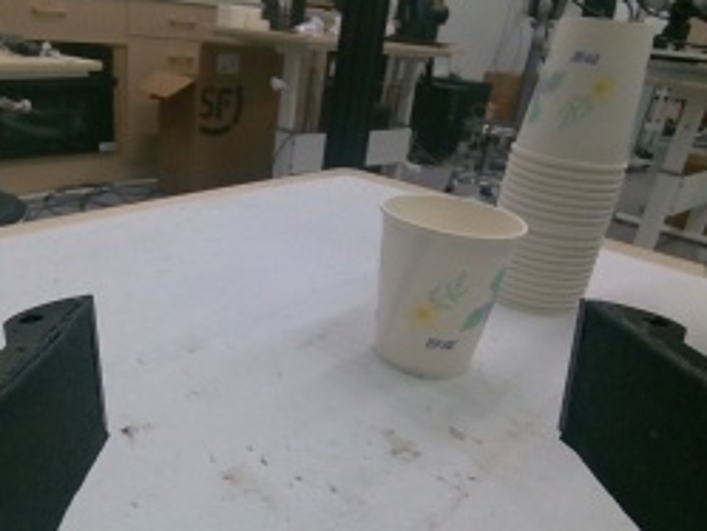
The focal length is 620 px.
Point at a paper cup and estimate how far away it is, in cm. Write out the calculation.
Pixel: (577, 126)
Edges: (539, 77), (639, 99)
Size in pixels = sqrt((639 - 539)**2 + (99 - 77)**2) = 102 px
Actual size ~ 5.8 cm
Distance = focal length * actual size / size in pixels = 620 * 5.8 / 102 = 35.3 cm
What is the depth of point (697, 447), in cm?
7.4
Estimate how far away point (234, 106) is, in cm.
251.8
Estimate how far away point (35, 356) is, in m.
0.081
